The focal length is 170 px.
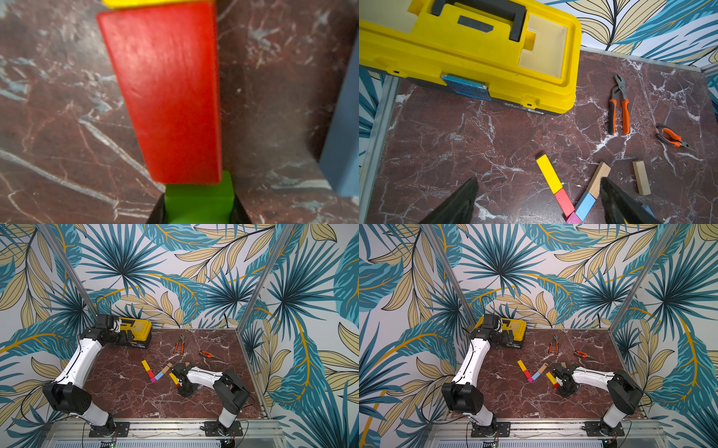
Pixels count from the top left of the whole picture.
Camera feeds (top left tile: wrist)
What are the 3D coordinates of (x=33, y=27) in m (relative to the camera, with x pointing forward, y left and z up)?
(0.064, 0.049, 0.027)

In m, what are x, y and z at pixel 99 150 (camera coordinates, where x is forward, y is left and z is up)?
(0.093, 0.039, -0.018)

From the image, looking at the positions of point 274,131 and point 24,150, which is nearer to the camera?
point 274,131

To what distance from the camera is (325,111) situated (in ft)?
0.203

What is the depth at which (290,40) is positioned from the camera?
0.170 ft

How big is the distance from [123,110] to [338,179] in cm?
8.8

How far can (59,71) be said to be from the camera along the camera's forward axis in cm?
7.2

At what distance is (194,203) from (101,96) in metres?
0.058

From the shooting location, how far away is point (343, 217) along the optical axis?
94 millimetres

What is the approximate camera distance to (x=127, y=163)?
95mm

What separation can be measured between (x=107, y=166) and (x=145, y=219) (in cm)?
5.0

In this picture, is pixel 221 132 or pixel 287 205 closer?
pixel 221 132

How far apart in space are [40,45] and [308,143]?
111 mm

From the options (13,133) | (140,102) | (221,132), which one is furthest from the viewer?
(13,133)

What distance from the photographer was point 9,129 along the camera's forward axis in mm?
94

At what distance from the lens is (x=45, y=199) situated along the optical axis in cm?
12.5

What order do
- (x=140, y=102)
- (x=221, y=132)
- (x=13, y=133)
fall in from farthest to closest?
(x=13, y=133), (x=221, y=132), (x=140, y=102)

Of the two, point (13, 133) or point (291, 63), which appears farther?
point (13, 133)

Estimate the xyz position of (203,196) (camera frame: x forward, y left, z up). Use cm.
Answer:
(7.7, -1.1, -3.4)

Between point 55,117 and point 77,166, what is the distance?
0.030 meters

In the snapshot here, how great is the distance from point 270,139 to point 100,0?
0.260 feet

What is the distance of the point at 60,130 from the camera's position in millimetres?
89

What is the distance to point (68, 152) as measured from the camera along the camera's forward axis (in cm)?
9.7
